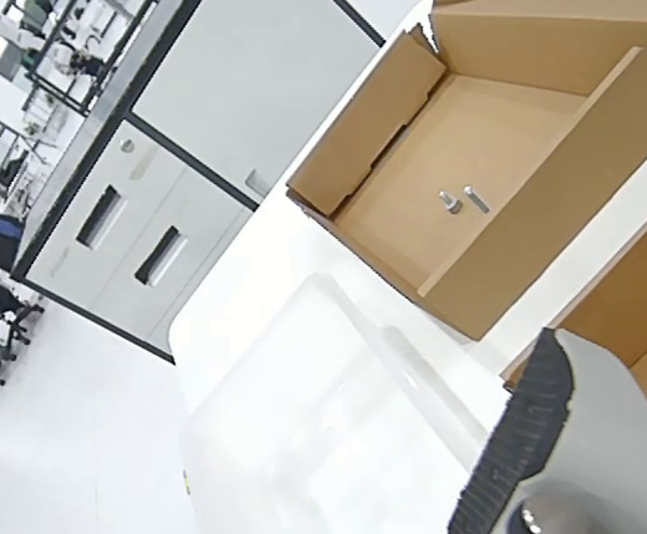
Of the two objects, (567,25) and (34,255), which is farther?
(34,255)

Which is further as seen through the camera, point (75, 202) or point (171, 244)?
point (171, 244)

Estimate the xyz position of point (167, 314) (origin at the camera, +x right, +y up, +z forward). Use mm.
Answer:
(-341, -100, 1216)

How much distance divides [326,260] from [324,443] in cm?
22.9

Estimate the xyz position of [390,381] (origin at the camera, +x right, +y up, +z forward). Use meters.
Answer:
(0.049, -0.097, 0.501)

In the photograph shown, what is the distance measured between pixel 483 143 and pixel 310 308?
9.28 inches

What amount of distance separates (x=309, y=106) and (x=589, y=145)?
788 mm

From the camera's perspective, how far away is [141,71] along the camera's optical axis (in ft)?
3.411

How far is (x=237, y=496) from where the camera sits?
19.23 inches

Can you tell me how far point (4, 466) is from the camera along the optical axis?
3408 mm

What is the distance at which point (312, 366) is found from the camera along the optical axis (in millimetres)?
523

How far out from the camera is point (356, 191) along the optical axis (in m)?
0.712

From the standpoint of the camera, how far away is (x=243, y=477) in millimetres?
523

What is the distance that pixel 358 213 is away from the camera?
68.2 cm

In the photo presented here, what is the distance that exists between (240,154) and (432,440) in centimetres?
83.1

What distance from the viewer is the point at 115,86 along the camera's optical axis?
1.158m

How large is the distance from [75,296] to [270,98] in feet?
1.673

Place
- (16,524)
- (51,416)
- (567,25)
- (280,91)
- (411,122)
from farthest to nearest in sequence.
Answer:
(51,416) > (16,524) > (280,91) > (411,122) > (567,25)

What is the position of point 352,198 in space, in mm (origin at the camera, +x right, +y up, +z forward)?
(23, 75, 707)

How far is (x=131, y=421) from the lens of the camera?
2.459m

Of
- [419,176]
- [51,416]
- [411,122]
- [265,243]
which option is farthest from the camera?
[51,416]

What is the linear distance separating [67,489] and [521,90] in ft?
8.925

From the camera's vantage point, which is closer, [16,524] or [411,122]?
[411,122]
